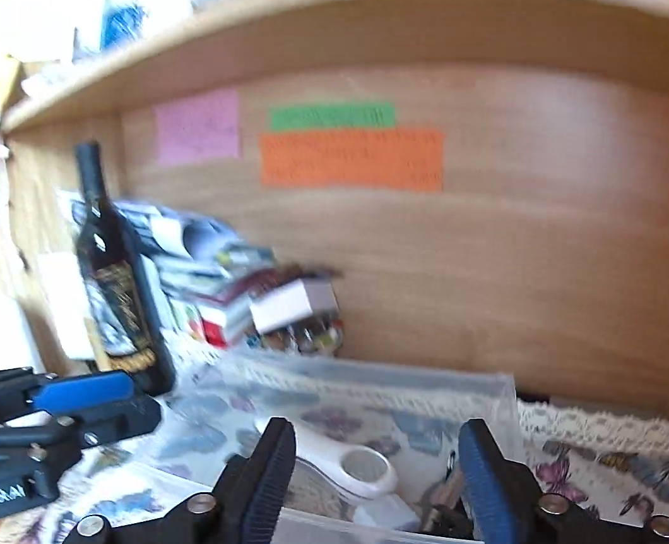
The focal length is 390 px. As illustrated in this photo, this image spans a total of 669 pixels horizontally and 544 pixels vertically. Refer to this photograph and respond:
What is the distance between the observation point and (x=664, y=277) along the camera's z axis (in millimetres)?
288

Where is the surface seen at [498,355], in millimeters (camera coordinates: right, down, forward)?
(182, 89, 398)

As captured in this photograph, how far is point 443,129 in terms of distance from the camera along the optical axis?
0.35 m

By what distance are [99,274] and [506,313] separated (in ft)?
1.38

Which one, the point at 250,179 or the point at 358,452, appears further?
the point at 250,179

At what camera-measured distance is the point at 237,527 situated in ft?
0.21

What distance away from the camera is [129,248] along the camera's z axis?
14.20 inches

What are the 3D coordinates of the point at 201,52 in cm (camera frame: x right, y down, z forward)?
(-9.8, -16.1, 23.9)

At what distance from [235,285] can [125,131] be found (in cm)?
34.3

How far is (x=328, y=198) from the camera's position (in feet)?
1.40

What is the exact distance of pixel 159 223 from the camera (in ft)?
1.23

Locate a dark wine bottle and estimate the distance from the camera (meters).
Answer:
(120, 294), 0.351 meters

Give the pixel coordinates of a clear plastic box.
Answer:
(385, 537)

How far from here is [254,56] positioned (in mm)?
282

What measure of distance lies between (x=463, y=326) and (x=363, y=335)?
12.1cm

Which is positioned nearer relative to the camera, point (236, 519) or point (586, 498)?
point (236, 519)

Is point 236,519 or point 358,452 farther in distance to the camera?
point 358,452

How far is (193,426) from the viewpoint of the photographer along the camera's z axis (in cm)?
34.3

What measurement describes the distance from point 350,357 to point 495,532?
41.7cm
